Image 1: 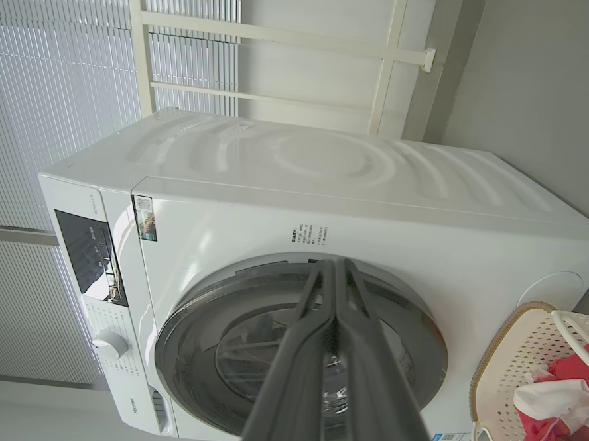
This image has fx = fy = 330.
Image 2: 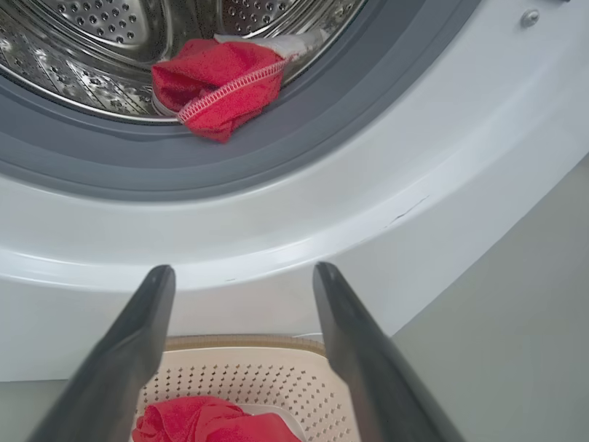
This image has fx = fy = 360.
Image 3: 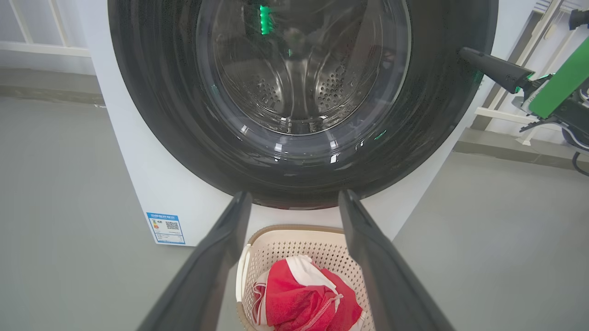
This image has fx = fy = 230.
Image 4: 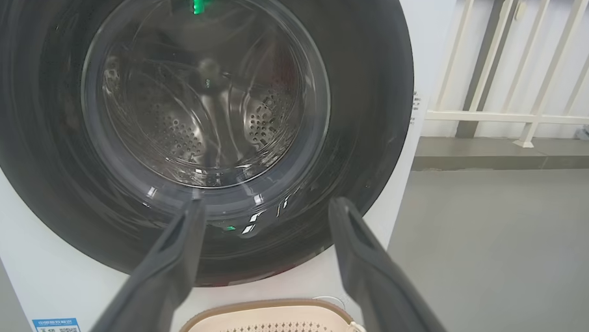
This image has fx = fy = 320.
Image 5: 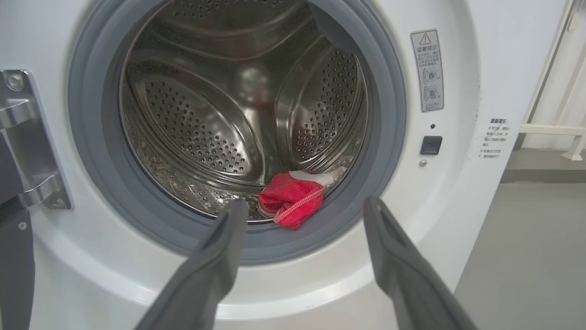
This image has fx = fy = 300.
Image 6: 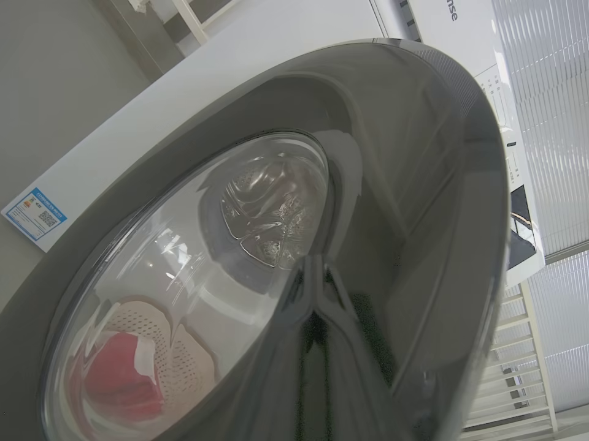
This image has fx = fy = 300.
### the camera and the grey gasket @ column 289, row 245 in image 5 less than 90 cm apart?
Yes.

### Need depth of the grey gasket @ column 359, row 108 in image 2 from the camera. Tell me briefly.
Depth: 23.5 cm.

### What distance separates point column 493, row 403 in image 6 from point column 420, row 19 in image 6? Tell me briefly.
~300.2 cm

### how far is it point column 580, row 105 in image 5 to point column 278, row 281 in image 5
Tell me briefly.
I'd say 191.9 cm.

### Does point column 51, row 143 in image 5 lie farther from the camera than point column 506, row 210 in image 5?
No.

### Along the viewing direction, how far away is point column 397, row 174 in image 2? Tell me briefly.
27.7 cm or so.

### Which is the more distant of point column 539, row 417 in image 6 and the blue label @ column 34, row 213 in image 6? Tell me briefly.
It's point column 539, row 417 in image 6.

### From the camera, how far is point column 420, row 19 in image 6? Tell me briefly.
Estimated at 36.3 cm.

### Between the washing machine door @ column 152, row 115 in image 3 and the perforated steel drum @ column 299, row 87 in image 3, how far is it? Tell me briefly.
I get 23.9 cm.

